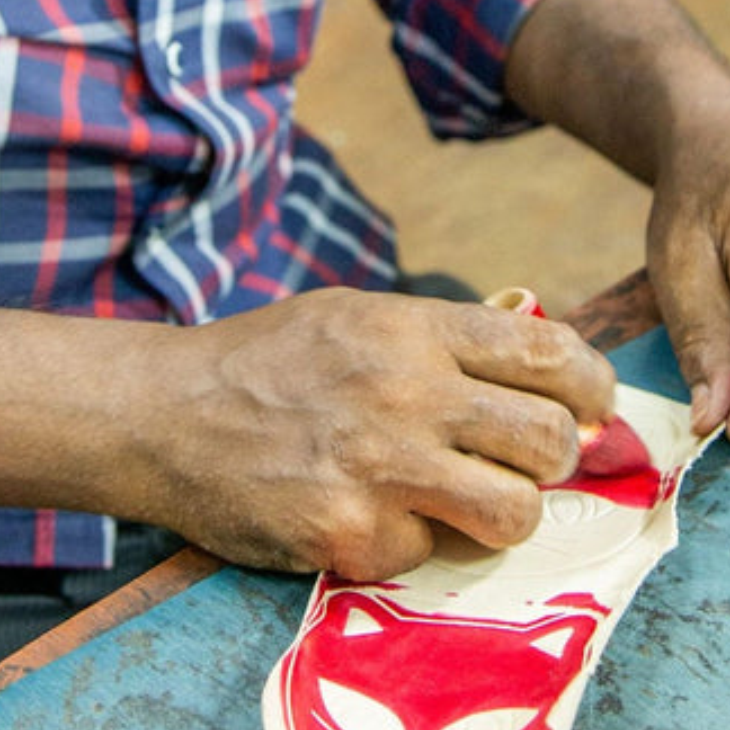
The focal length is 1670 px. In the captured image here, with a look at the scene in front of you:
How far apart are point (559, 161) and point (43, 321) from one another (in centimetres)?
89

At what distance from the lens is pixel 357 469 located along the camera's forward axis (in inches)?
30.1

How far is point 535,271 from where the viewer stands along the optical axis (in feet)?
4.88

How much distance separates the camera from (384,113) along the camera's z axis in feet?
5.57

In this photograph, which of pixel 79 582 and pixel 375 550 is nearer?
pixel 375 550

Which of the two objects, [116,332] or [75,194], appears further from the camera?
[75,194]

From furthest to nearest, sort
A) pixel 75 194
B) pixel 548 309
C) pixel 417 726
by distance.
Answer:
pixel 548 309, pixel 75 194, pixel 417 726

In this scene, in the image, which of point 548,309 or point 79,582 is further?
point 548,309

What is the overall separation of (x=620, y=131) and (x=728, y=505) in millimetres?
337

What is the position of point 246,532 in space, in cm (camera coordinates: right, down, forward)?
(-6, 8, 79)

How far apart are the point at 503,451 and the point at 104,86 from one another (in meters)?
0.36

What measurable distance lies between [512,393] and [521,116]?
1.59 ft

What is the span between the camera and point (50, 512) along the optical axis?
0.99 meters

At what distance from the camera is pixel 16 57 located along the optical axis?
935 millimetres

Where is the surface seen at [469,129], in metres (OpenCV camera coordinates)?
(0.08, -0.18, 1.27)

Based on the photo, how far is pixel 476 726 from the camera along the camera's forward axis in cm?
71

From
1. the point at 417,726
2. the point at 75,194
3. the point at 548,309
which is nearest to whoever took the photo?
the point at 417,726

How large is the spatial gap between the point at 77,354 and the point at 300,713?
210mm

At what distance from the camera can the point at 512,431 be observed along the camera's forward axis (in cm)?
78

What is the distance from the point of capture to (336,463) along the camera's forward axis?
2.52 feet

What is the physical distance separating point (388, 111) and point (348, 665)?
1.04m

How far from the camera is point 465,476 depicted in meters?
0.76

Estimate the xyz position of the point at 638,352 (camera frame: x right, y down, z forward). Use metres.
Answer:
(0.16, -0.01, 0.94)
